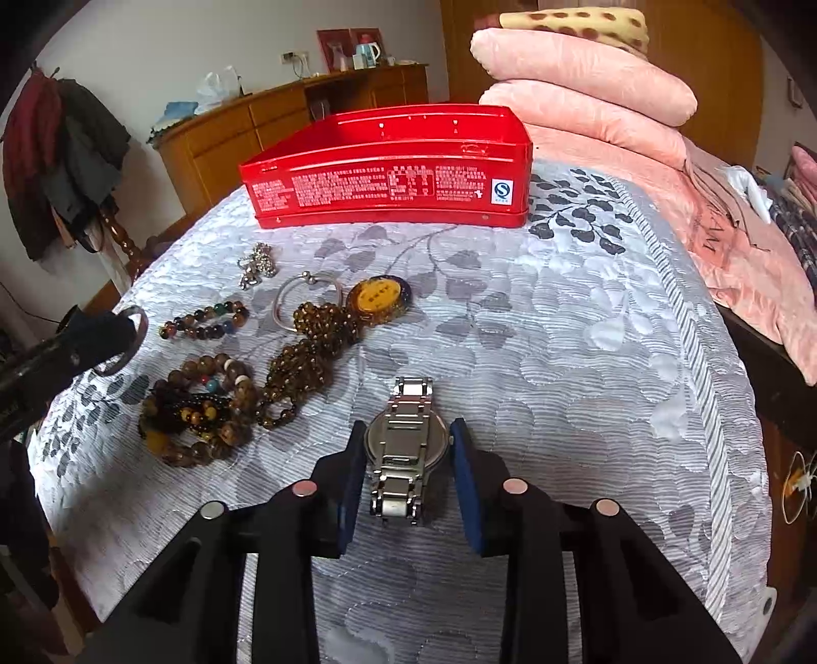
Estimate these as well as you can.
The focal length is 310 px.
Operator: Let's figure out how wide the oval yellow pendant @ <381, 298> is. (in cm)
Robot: 3.6 cm
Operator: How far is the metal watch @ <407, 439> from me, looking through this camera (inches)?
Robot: 4.2 in
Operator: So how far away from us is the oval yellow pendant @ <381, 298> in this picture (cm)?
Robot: 17.3 cm
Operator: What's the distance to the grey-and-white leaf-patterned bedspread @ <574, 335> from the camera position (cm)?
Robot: 15.0 cm
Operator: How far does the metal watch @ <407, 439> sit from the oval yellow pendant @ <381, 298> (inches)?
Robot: 3.5 in
